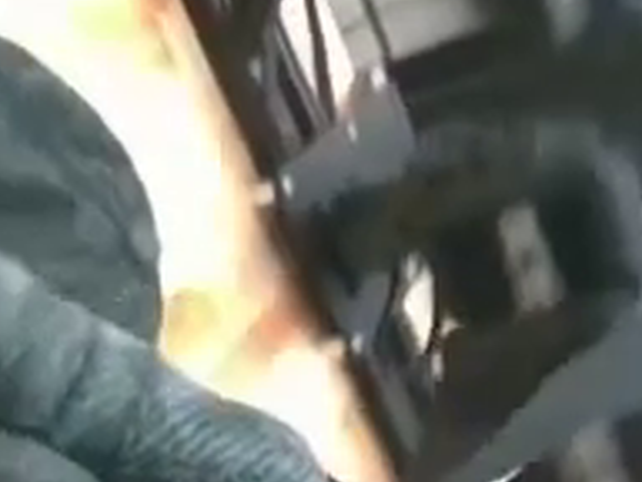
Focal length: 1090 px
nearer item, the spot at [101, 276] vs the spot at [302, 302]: The spot at [101, 276].
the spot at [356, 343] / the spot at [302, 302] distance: 4.1cm.
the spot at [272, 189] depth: 66.1cm.
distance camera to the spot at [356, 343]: 68.2cm.
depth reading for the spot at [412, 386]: 74.8cm.
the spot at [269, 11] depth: 63.9cm.
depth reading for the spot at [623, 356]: 30.0cm.
